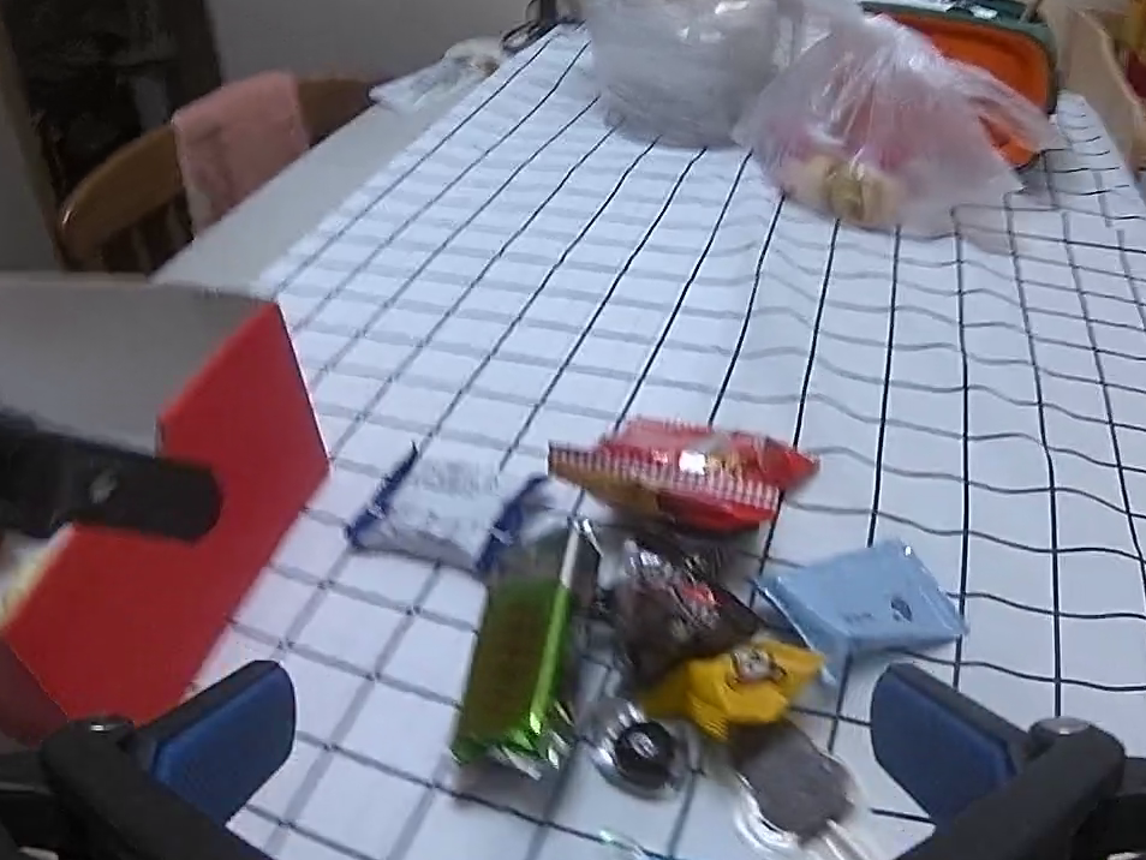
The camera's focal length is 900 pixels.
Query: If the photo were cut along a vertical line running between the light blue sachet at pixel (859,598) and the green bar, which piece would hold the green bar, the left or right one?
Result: left
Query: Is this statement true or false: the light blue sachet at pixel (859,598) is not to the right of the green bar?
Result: false
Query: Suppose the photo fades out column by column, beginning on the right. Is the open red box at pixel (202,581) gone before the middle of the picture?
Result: no
